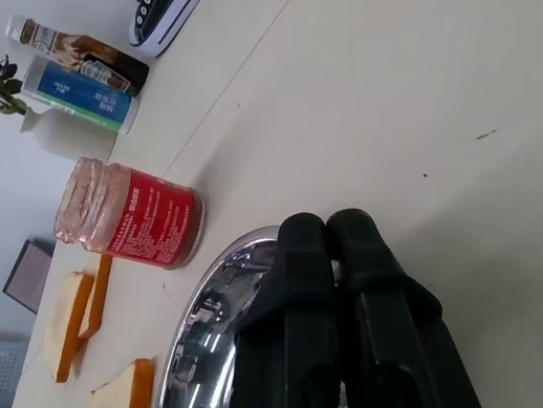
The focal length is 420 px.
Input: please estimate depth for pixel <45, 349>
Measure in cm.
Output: 51.2
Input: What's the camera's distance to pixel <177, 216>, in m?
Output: 0.270
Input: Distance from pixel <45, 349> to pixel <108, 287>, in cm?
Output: 15.2
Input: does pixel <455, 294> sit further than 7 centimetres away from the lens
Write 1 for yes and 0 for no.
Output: 1
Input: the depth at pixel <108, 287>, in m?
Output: 0.445
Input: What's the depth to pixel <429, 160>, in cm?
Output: 13.0
